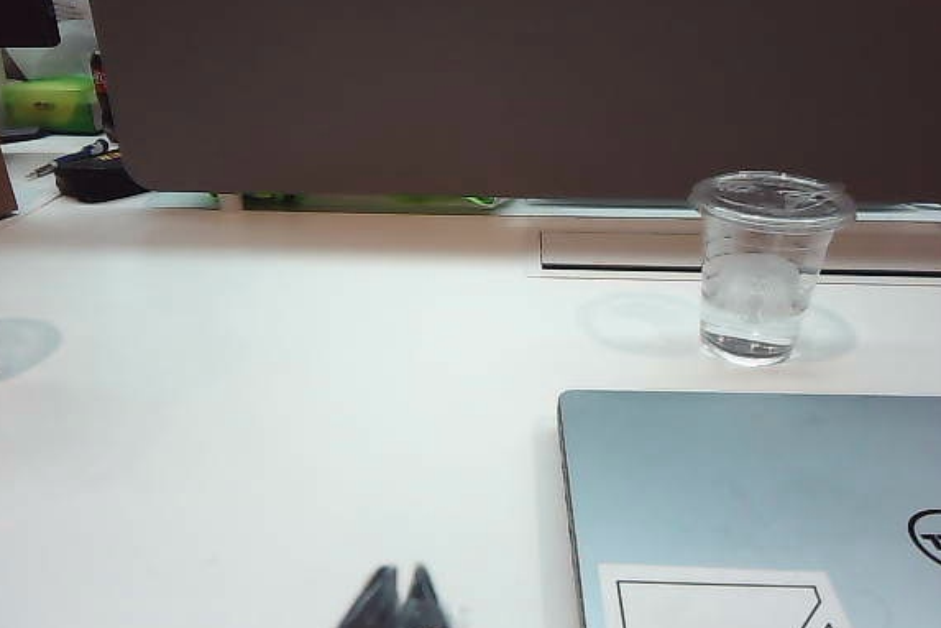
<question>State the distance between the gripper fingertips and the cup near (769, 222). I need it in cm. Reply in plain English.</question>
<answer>39 cm in a straight line.</answer>
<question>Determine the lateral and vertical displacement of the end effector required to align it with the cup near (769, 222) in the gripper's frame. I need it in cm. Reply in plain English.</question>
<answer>Move 18 cm to the right and 9 cm down.</answer>
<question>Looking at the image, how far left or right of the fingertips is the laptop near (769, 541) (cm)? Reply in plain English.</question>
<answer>Close to 13 cm to the right.</answer>
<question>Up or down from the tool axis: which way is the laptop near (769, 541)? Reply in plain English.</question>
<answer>Go down.</answer>
